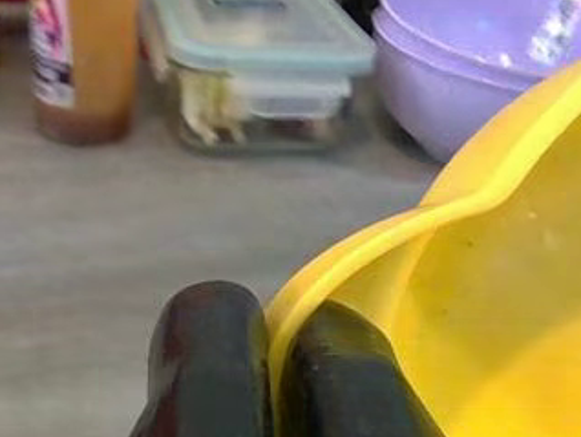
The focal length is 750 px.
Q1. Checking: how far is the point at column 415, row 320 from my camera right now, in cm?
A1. The depth is 14cm.

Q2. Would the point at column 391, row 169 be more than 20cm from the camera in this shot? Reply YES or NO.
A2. YES.

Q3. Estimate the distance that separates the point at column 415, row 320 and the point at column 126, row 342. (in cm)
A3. Somewhere around 16cm.

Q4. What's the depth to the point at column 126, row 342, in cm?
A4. Approximately 27cm.

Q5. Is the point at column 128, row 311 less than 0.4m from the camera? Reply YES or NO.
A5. YES.

